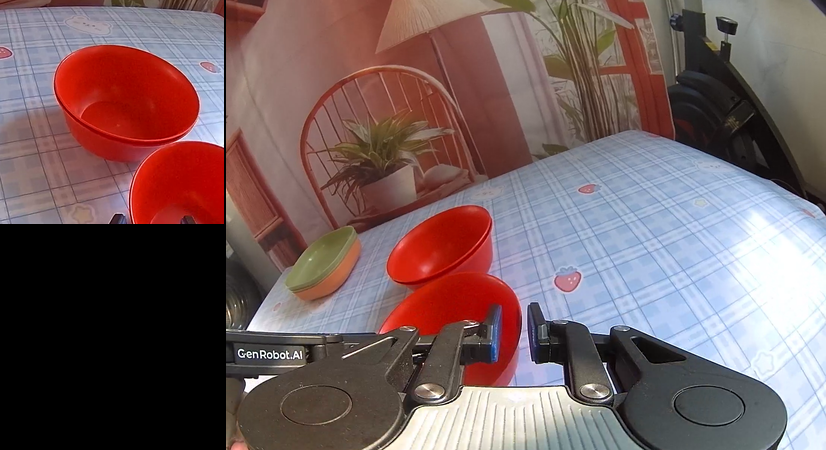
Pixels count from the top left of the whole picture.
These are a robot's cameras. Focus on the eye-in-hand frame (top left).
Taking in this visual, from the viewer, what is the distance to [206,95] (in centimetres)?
32.7

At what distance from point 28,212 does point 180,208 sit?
0.343ft

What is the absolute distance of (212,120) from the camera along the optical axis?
0.973 feet

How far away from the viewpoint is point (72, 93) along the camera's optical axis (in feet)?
0.789

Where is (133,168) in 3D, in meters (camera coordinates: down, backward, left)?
(0.043, -0.231, -0.016)

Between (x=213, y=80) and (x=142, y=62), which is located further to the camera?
(x=213, y=80)

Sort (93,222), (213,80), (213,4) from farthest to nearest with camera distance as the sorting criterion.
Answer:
(213,4), (213,80), (93,222)

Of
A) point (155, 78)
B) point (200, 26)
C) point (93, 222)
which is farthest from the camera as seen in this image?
point (200, 26)

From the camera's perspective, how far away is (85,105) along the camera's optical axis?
0.259m

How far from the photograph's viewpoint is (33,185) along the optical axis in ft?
0.661

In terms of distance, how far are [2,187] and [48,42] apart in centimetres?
18.9

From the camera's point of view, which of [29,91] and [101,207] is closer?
[101,207]

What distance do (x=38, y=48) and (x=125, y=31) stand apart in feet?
0.410

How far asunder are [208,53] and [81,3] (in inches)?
10.83

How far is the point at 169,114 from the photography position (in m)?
0.252

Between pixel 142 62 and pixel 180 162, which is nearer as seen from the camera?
pixel 180 162

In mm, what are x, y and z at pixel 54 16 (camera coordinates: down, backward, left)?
(-128, -388, 79)

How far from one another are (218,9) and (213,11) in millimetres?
21

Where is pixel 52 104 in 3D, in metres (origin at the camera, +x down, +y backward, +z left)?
(-0.007, -0.264, 0.052)

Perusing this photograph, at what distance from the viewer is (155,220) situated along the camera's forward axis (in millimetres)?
192

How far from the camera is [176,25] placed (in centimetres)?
44.7

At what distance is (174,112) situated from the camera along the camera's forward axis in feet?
0.813

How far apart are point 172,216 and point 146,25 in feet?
0.975
